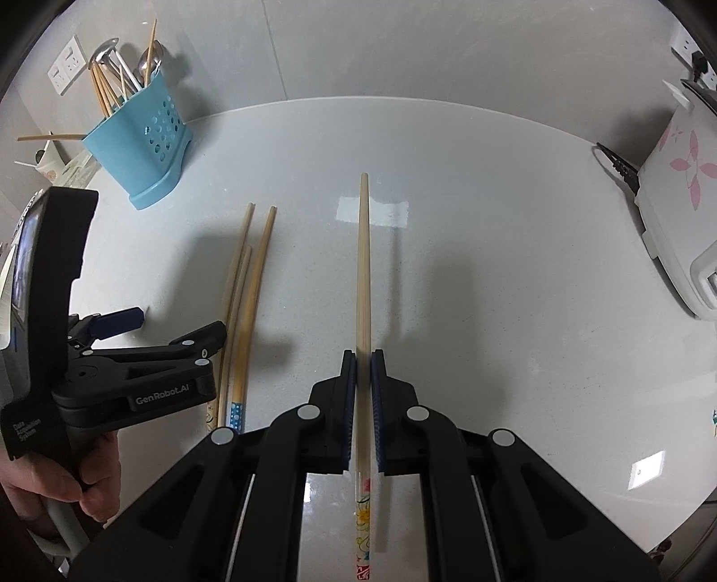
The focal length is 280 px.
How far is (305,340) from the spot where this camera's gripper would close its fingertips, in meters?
0.063

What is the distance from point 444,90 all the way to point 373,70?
0.094 m

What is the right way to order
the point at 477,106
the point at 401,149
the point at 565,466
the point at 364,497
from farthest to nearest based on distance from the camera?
the point at 477,106 > the point at 401,149 > the point at 565,466 > the point at 364,497

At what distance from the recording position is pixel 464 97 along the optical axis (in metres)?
0.276

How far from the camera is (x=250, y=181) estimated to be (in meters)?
0.247

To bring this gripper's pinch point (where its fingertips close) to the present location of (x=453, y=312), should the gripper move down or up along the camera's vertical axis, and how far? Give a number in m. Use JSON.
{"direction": "up", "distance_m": 0.022}

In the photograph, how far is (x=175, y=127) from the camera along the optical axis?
0.262 m

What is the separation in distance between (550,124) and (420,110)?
0.627 ft

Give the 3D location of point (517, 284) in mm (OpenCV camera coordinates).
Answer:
(114, -5, 184)

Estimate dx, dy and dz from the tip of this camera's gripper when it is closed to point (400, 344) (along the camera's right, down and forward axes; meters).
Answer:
(0.022, -0.002, 0.043)

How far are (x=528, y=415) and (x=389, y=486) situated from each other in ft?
0.328

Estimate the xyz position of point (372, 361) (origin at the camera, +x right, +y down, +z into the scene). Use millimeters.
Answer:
(3, 30, 115)

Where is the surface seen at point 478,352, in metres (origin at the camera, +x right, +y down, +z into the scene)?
(0.074, 0.040, 0.166)

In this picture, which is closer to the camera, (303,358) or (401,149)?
(303,358)

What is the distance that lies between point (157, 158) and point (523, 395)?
418 millimetres

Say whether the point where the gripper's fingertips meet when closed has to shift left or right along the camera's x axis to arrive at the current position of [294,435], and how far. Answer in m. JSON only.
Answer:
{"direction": "left", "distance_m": 0.020}

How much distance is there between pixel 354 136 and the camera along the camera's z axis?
26.3 cm

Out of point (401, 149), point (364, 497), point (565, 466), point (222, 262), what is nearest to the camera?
point (364, 497)

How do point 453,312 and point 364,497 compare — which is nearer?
point 364,497

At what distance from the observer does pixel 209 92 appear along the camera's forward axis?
290mm

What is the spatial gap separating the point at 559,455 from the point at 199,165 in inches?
17.98

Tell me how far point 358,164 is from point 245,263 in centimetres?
13.7

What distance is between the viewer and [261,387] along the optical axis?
16.5cm

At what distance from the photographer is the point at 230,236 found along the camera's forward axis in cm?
21.8

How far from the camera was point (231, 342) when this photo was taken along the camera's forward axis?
0.178 meters

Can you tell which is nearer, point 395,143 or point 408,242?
point 408,242

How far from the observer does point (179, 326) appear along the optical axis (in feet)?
0.613
